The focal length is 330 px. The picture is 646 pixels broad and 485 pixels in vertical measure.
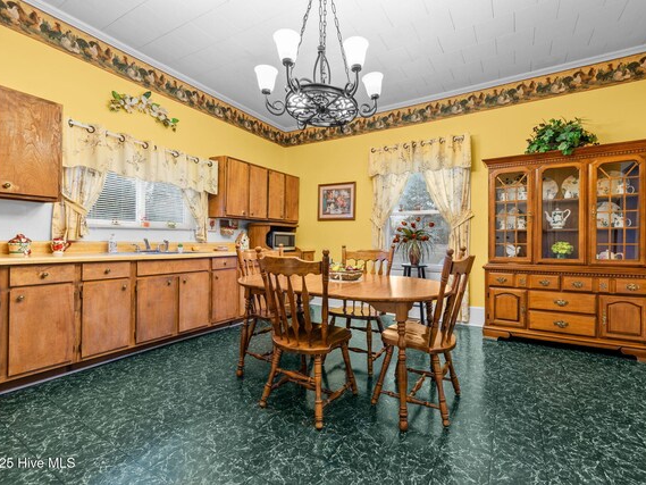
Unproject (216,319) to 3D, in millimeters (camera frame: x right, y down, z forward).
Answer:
(-1235, 897, 3854)

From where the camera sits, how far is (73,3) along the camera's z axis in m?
2.91

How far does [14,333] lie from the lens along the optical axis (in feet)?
7.78

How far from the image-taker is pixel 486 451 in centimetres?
167

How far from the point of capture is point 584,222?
3.26 m

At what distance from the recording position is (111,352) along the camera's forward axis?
2923 mm

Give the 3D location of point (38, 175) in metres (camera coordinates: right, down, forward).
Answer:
(-2.27, -0.53, 2.69)

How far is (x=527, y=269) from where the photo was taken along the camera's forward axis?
3.44 m

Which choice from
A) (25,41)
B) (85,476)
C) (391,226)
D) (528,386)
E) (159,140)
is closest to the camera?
(85,476)

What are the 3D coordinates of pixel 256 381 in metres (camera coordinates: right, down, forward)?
(-0.51, 1.07, 2.55)

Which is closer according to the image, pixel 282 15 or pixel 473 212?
pixel 282 15

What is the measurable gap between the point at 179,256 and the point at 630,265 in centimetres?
446

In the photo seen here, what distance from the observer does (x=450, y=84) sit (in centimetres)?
411

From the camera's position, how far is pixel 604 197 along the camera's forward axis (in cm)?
320

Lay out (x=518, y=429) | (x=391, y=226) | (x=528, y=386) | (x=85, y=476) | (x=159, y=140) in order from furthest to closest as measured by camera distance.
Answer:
1. (x=391, y=226)
2. (x=159, y=140)
3. (x=528, y=386)
4. (x=518, y=429)
5. (x=85, y=476)

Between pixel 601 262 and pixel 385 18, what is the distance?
3.13m

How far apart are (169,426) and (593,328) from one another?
12.3 ft

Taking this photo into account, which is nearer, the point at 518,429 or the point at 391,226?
the point at 518,429

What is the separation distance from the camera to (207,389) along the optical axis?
242 cm

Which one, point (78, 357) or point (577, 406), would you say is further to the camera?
point (78, 357)

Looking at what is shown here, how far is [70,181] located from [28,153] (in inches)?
21.5

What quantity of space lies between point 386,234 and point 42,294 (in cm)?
390

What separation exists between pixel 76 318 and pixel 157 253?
104 cm
